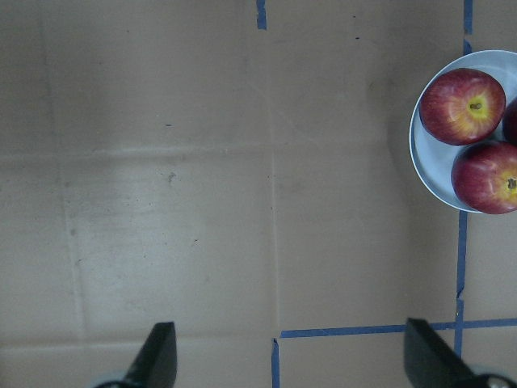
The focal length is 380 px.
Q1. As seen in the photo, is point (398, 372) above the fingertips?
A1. No.

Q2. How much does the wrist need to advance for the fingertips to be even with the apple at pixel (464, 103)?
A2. 8.8 in.

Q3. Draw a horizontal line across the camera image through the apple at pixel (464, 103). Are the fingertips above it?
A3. No.

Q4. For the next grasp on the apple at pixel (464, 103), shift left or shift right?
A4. Right.

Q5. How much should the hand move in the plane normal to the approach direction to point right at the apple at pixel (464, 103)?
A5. 7.3 in to the right / 5.0 in up.

